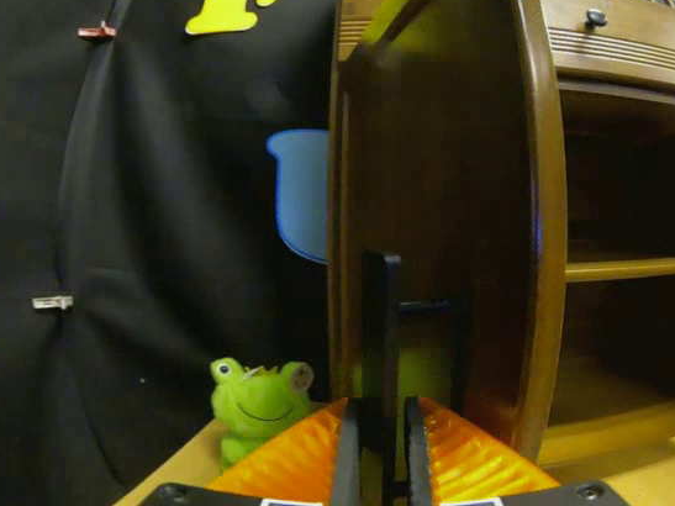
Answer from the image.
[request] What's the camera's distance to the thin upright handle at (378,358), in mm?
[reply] 119 mm
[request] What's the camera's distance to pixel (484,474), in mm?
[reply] 81 mm
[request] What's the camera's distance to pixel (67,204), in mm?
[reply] 720 mm
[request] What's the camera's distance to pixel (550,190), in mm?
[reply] 104 mm
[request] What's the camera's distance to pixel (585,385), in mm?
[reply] 581 mm
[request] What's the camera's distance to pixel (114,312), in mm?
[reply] 797 mm
